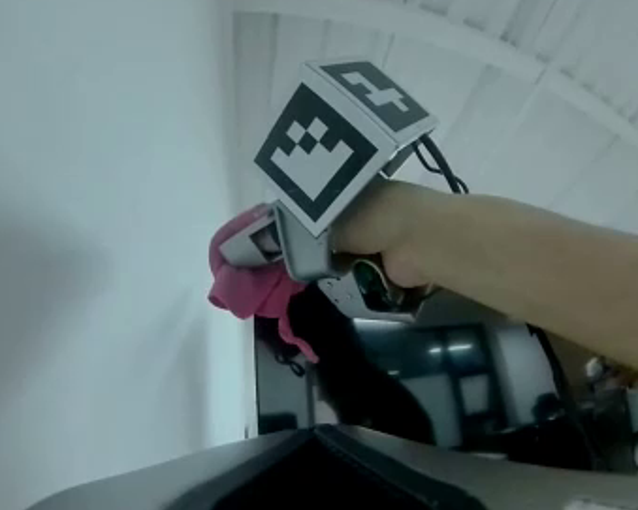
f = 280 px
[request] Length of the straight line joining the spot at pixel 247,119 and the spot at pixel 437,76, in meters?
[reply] Roughly 1.039 m.
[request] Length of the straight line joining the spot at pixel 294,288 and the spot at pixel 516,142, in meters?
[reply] Roughly 2.170 m.
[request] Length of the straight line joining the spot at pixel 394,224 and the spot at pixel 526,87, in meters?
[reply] Roughly 1.938 m.
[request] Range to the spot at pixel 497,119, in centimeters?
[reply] About 155.1 cm.
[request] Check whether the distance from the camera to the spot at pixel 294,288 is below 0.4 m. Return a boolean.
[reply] True
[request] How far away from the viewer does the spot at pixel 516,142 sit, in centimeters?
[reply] 170.0 cm, roughly.
